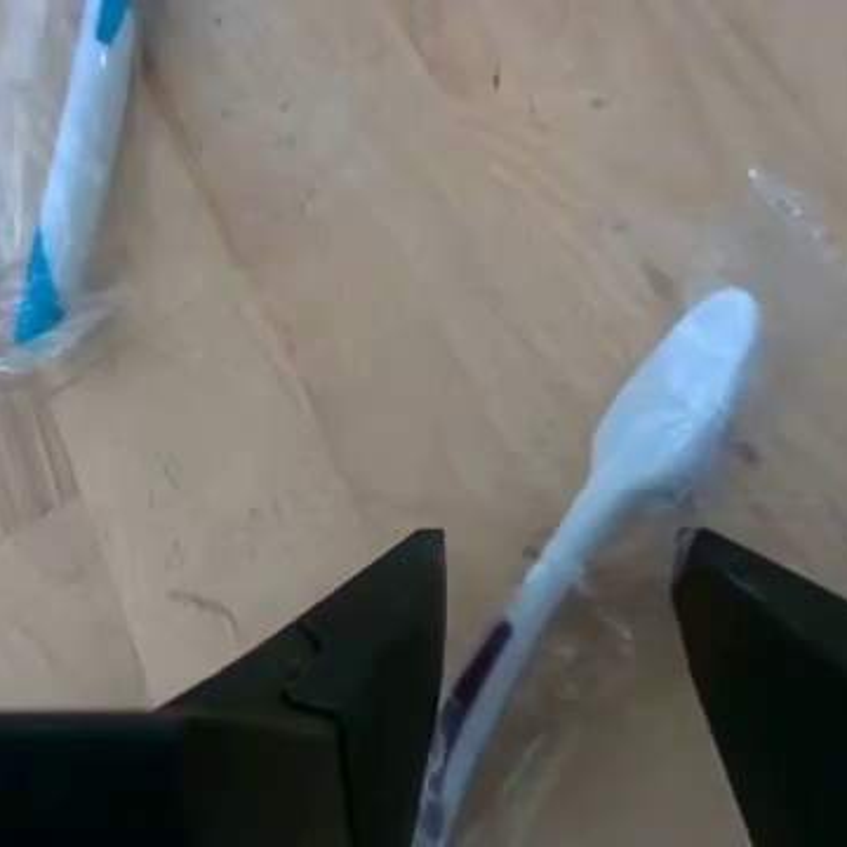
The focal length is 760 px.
To point the jaws dead-on at the white toothbrush at (90, 128), how much should they move horizontally and vertically in the tool frame? (in cm) Answer in a sentence.
Getting the TCP in line with the white toothbrush at (90, 128) takes 8.3 centimeters to the left and 5.8 centimeters up.
What is the forward (approach-axis) distance from the jaw tips to the white toothbrush at (90, 128)? (in cm) Answer in a sentence.
In the gripper's forward direction, the gap from the tips to the white toothbrush at (90, 128) measures 5.1 centimeters.
